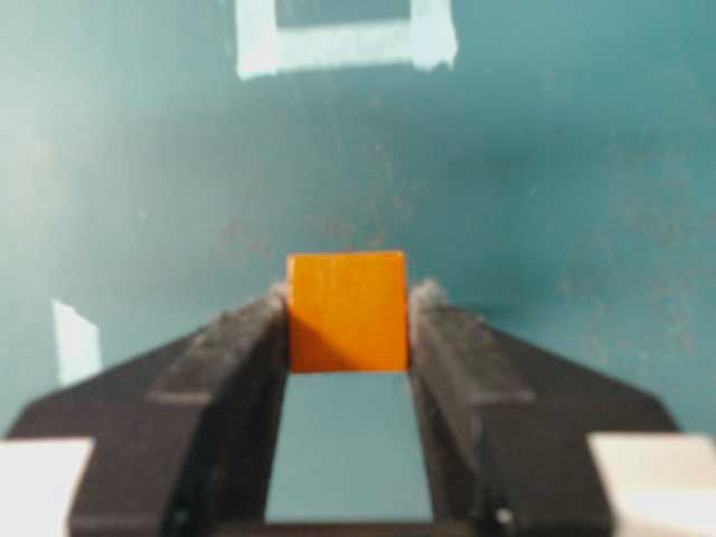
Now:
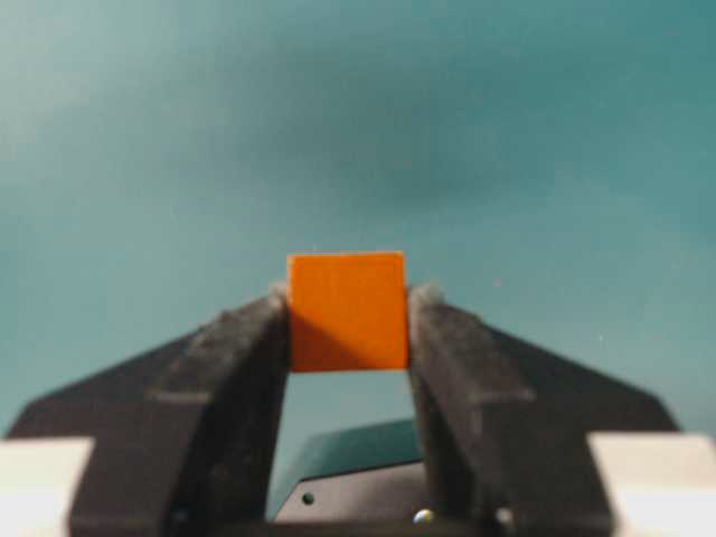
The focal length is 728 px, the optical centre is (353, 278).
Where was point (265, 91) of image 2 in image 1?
out of view
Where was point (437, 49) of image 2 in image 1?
out of view
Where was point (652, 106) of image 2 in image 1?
out of view
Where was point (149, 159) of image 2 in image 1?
out of view
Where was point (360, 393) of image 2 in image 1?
out of view
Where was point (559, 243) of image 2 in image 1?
out of view
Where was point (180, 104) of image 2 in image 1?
out of view
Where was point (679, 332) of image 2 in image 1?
out of view
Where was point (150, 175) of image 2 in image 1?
out of view
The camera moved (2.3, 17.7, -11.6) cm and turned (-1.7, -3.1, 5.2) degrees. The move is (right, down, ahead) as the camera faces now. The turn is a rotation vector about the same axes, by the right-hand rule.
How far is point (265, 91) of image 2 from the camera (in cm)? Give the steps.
In image 1: out of view, so can't triangulate
Estimated depth ≈ 32.7 cm
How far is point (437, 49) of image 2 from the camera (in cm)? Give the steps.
In image 1: out of view, so can't triangulate
Estimated depth ≈ 32.0 cm
